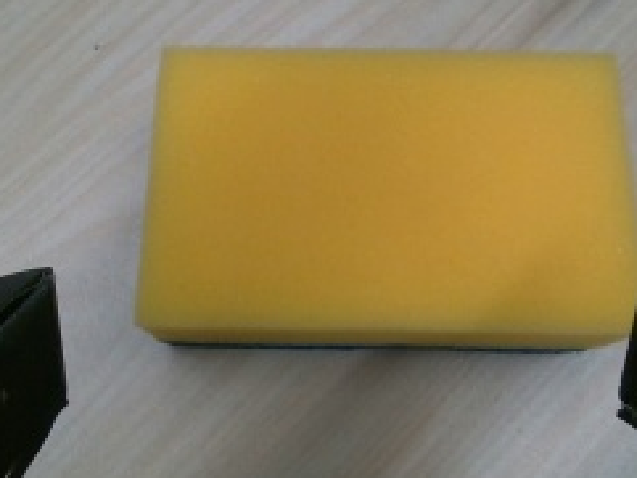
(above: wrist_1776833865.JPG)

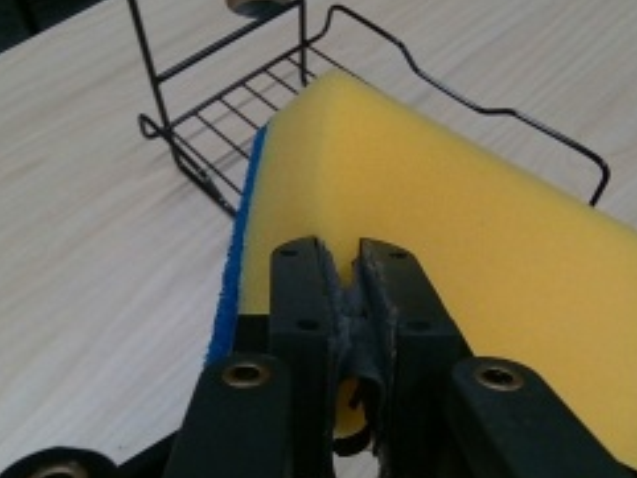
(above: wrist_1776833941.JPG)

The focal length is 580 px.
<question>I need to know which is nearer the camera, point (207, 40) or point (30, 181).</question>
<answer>point (30, 181)</answer>
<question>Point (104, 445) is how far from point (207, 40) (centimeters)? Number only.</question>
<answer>28.6</answer>
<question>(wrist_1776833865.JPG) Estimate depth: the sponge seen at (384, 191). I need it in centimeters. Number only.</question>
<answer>13.2</answer>
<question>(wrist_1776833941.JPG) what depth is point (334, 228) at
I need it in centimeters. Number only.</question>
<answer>12.9</answer>
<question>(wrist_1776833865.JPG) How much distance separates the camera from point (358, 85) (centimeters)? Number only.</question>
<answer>14.0</answer>
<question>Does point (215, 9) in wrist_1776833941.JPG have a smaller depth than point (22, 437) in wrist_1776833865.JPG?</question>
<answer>no</answer>
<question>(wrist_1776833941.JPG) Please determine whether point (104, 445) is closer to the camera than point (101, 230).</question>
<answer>yes</answer>
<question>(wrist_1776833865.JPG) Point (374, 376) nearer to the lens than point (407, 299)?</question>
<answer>no</answer>
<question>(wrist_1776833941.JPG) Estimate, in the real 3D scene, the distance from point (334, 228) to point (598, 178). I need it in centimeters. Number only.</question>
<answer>27.1</answer>
